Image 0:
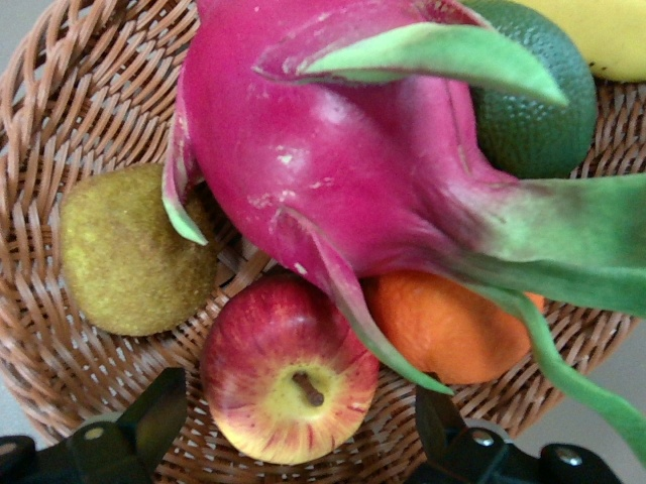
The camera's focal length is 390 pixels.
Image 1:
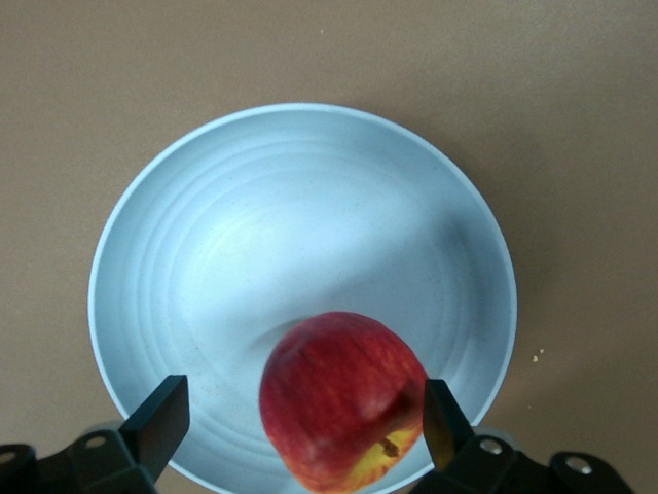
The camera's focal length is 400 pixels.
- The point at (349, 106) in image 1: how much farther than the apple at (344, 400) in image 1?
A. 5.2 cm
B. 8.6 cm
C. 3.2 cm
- A
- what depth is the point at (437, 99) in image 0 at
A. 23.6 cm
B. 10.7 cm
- B
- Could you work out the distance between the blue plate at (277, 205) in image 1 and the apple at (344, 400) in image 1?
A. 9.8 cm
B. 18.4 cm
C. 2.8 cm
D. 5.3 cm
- A
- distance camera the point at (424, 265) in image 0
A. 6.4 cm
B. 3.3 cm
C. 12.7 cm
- C
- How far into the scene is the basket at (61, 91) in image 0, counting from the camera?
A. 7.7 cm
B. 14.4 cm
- B
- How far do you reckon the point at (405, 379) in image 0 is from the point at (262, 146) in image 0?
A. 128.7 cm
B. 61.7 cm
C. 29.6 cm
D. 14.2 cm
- D
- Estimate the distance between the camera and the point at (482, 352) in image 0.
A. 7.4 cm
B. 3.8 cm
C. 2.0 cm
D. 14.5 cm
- D
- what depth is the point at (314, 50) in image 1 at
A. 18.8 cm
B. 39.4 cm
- A
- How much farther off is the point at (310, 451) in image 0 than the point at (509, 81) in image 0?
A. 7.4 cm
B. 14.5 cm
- A
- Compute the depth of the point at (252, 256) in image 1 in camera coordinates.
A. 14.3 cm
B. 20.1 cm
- B
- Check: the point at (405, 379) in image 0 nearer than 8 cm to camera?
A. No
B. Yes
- A
